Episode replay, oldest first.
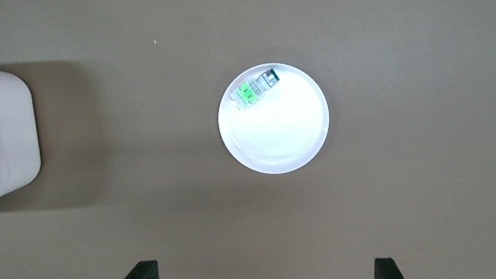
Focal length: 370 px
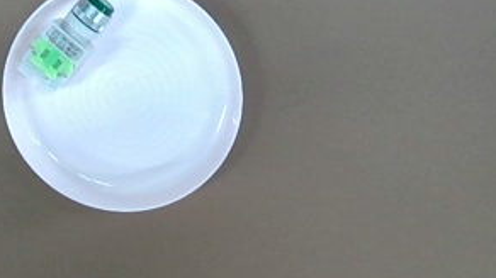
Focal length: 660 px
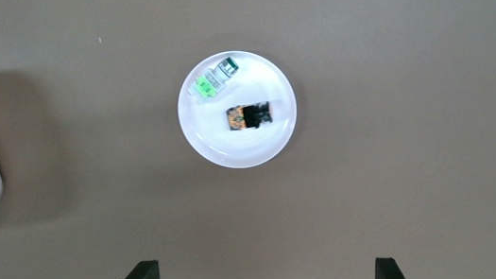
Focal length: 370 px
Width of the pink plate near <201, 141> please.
18.6 centimetres

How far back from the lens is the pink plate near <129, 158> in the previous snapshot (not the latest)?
52.6 centimetres

